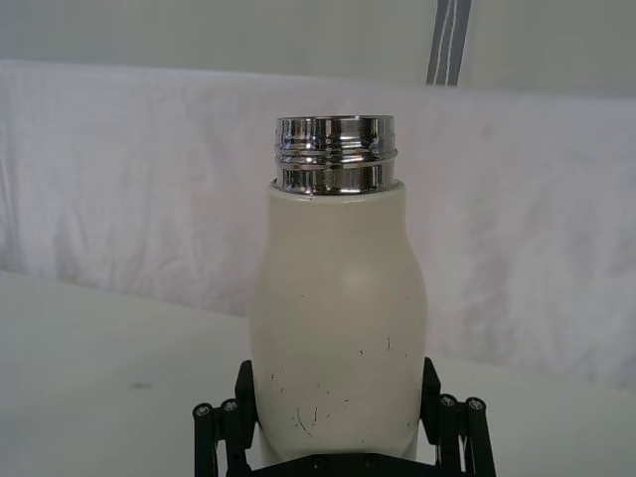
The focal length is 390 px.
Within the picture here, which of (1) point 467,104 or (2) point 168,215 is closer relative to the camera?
(1) point 467,104

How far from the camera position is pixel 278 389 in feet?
0.445

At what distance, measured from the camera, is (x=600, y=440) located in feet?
1.138

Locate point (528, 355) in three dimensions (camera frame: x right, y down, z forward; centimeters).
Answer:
(26.7, 14.3, 50.1)

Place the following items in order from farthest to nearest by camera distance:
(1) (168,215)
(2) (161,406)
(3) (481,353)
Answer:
(1) (168,215), (3) (481,353), (2) (161,406)

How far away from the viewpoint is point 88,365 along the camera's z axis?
0.394 m

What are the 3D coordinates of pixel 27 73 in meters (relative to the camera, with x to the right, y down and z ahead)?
(-0.431, -0.252, 0.569)

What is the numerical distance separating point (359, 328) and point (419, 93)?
1.335 ft

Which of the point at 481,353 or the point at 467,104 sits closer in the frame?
the point at 467,104

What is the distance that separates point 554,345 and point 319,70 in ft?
1.903

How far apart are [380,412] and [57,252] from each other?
0.673 m

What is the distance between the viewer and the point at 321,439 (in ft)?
0.442

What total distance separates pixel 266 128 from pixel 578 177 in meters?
0.377

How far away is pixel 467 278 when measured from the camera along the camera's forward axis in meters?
0.495

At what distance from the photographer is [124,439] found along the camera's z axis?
0.307 metres

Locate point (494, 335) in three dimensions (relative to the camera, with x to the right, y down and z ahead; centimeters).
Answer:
(22.4, 11.7, 50.5)

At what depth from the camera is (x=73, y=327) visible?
1.501ft

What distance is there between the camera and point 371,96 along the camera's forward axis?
470 millimetres

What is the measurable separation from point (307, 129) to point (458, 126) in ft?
1.282

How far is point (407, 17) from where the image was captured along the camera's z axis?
65.7 centimetres

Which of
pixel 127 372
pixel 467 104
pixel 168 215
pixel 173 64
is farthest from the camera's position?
pixel 173 64

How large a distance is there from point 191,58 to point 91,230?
389 mm

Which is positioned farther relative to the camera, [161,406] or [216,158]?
[216,158]
